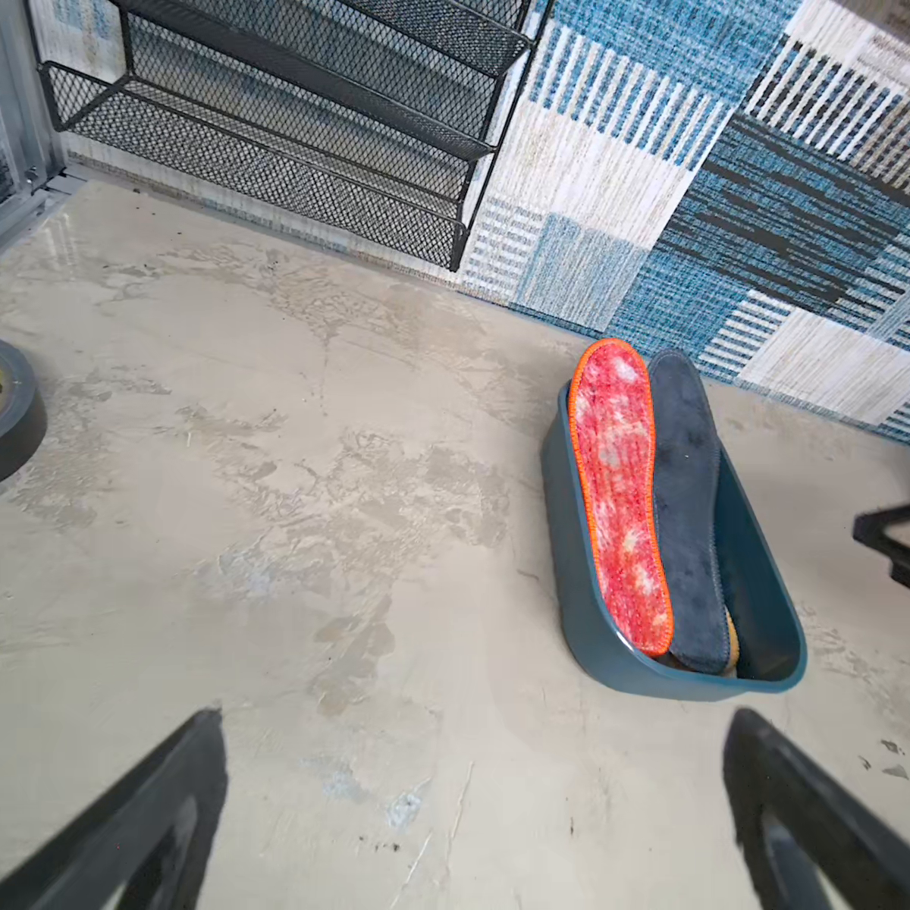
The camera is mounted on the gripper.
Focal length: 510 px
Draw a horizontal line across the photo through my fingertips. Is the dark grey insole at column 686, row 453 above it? yes
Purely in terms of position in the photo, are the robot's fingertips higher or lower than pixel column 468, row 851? higher
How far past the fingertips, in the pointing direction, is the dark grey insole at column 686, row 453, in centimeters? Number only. 32.1
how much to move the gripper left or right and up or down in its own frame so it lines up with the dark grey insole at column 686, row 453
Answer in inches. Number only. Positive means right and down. +7.0, +4.6
